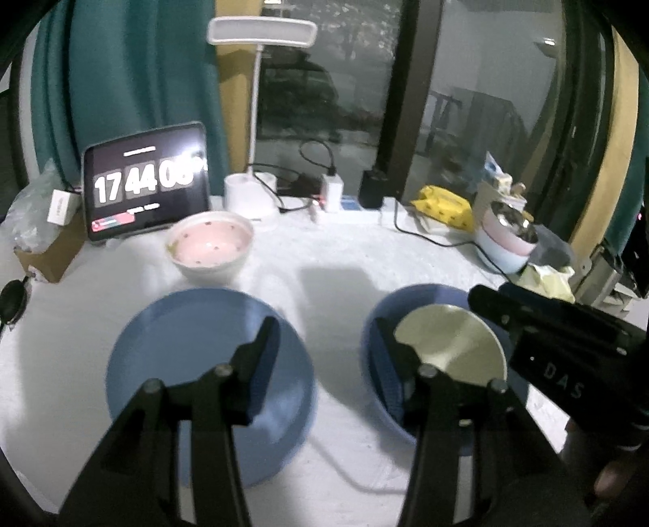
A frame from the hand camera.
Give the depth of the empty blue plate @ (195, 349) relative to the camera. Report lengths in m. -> 0.215 meters
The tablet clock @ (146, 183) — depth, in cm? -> 32.8 centimeters
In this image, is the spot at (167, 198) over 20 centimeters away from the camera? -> Yes
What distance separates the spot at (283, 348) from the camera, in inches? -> 8.7 inches
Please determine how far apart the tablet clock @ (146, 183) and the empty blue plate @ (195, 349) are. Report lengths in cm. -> 30.0 centimeters
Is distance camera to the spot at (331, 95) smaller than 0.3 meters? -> No
